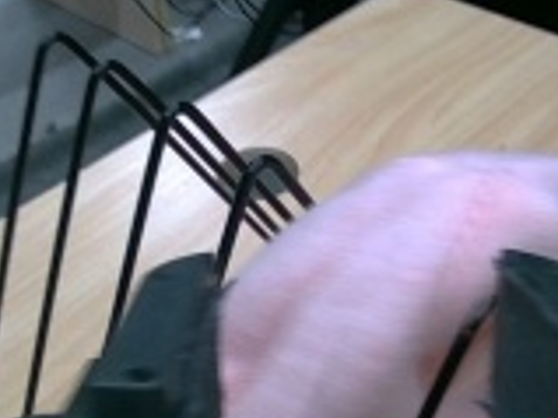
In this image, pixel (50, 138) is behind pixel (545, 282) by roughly one hundred forty centimetres.
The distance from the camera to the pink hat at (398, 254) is thirteen centimetres.
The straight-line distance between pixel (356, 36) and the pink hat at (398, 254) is forty-six centimetres.
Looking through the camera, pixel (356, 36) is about fifty-seven centimetres away.
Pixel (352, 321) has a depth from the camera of thirteen centimetres.
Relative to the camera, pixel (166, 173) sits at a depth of forty-six centimetres.
